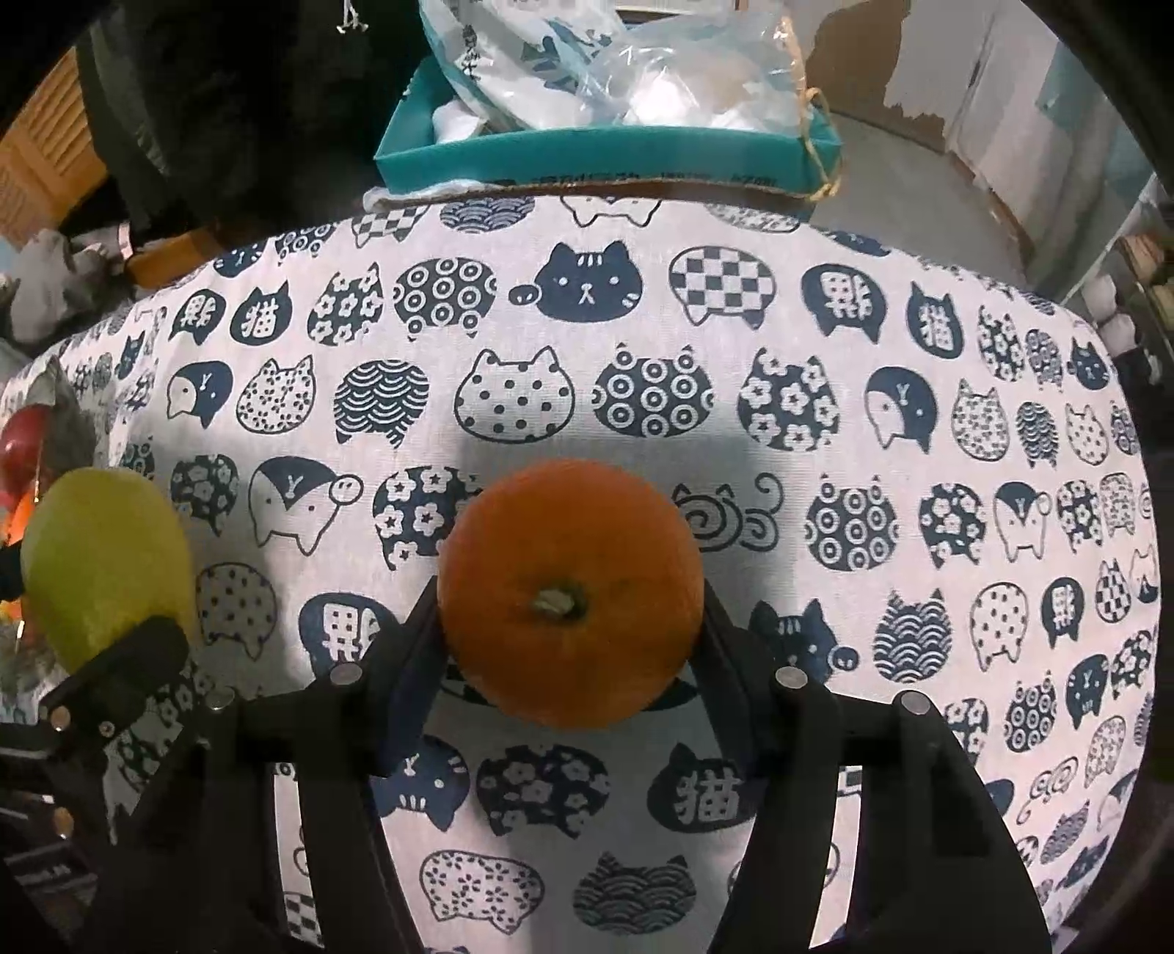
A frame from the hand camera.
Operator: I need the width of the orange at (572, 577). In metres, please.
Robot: 0.056m
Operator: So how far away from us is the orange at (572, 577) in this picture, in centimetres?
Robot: 8.0cm
